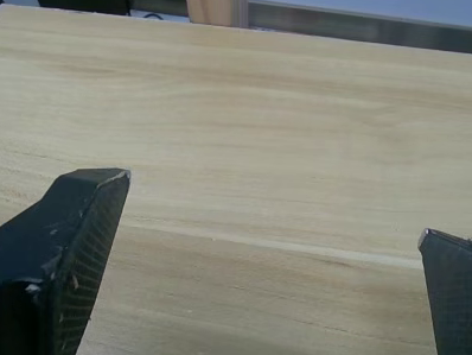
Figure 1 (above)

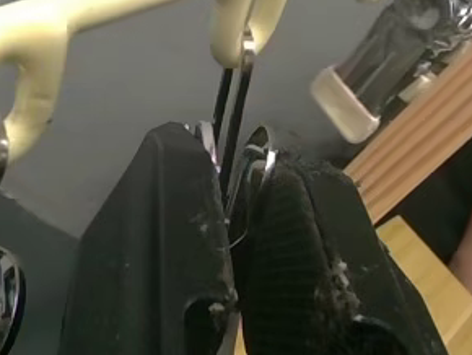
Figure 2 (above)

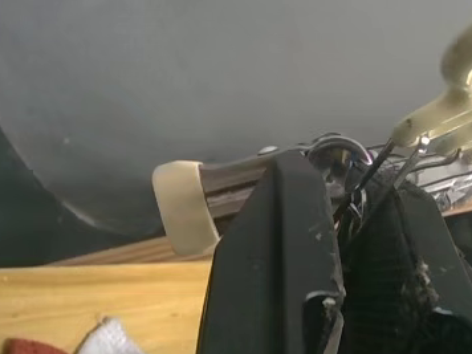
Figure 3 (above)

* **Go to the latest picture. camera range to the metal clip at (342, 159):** 0.10 m.
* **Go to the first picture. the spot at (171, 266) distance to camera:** 0.15 m.
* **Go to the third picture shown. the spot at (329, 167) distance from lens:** 0.09 m.
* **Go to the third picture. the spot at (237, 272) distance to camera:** 0.07 m.
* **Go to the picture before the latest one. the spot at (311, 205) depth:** 0.08 m.
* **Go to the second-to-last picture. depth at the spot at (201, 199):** 0.08 m.
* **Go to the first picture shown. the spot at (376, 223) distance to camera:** 0.15 m.
